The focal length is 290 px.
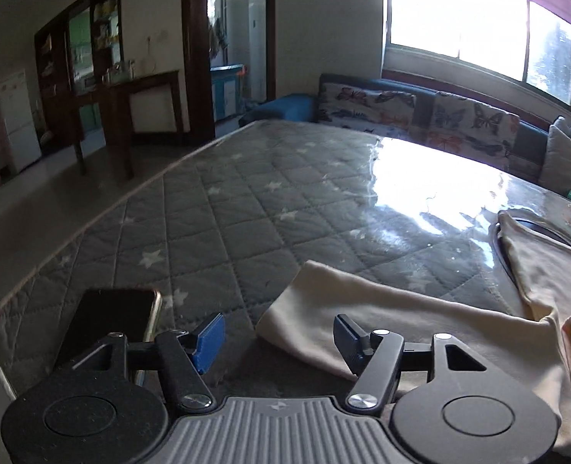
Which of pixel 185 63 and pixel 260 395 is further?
pixel 185 63

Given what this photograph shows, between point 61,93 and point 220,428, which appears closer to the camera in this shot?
point 220,428

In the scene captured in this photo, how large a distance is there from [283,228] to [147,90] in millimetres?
2790

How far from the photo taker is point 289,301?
7.55 inches

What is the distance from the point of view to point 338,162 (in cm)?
43.6

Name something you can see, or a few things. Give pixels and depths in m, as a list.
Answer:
- dark phone (113,318): 0.172 m

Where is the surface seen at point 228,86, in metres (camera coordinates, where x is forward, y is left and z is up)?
(3.076, 0.677, 1.760)

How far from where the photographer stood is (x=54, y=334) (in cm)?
16.5

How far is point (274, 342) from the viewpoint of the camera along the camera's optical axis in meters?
0.17

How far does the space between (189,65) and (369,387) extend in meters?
2.69

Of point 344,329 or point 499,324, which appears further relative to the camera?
point 499,324

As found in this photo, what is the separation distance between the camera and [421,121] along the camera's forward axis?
5.201 ft

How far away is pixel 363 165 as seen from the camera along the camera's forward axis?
433 mm

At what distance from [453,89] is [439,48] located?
65.3cm

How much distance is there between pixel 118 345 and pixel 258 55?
13.433ft

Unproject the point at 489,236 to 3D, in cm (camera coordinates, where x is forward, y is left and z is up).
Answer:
(28.6, -25.2, -0.1)

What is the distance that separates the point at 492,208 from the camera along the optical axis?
0.34m

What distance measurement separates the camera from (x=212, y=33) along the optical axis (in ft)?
10.18
